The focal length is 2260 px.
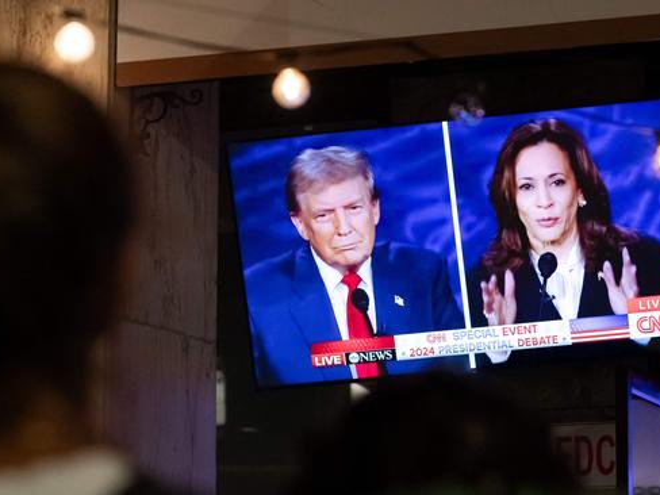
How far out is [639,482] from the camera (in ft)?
29.3

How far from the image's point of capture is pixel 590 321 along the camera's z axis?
27.9 ft

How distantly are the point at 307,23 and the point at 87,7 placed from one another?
740mm

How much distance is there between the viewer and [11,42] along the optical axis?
6.94 m

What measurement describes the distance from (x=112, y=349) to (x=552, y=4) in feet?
18.7

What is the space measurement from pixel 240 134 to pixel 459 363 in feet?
6.31

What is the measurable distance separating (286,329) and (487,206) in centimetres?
97

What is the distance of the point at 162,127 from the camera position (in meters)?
8.56

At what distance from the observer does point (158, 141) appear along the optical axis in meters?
8.45

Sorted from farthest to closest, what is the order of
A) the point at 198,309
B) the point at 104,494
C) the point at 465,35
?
the point at 198,309 > the point at 465,35 > the point at 104,494

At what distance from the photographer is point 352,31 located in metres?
7.15

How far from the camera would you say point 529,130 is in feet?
27.8

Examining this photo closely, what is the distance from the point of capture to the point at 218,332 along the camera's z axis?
38.8 feet

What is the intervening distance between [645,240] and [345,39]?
175cm

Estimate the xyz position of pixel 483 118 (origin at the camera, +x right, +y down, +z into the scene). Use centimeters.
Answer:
(58, -49, 860)

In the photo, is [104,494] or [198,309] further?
[198,309]

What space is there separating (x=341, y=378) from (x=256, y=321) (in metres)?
0.46

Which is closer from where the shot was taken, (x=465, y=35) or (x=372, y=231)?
(x=465, y=35)

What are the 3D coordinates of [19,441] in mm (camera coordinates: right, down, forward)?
(-159, 99, 1156)

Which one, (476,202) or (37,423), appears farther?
(476,202)

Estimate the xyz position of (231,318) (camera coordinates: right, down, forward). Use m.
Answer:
(-0.51, 0.37, 11.68)

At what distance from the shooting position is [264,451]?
12409 millimetres

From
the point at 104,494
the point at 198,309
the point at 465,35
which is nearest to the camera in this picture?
the point at 104,494
